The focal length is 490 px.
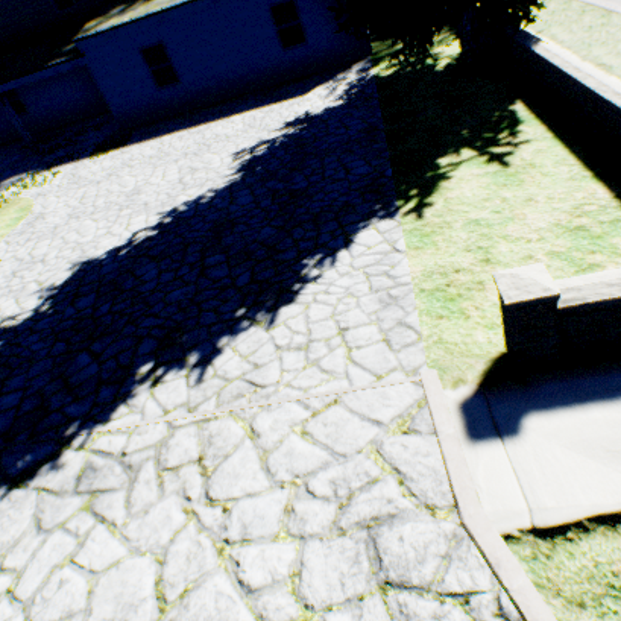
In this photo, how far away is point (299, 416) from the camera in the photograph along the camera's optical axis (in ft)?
17.0

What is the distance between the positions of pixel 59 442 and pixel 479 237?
19.2ft

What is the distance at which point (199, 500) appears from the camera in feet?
15.7

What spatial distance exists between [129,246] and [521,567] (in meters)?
8.61

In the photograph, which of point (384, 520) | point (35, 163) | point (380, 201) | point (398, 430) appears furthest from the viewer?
point (35, 163)

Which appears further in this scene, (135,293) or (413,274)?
(135,293)

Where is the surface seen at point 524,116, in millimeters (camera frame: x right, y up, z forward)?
(4154, 3779, 8940)

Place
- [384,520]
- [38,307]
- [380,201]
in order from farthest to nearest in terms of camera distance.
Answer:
[38,307]
[380,201]
[384,520]

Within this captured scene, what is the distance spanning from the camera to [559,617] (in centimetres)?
325

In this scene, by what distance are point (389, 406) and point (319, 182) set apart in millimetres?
5693

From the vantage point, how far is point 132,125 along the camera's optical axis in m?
18.6

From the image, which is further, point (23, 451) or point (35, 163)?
point (35, 163)

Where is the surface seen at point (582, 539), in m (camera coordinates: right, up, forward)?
(1.86, -1.54, 3.50)

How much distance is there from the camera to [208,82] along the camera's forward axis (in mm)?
17300

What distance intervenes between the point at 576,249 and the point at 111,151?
15326mm

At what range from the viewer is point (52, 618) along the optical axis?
434 centimetres

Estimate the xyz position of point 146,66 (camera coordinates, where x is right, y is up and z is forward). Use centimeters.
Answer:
(-603, 904, 1703)

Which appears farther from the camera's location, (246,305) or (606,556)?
(246,305)

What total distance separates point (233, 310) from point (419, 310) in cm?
268

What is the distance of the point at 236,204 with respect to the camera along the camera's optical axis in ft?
32.2

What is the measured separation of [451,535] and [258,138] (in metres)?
11.2

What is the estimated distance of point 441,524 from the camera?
154 inches

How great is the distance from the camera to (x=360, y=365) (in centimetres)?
546
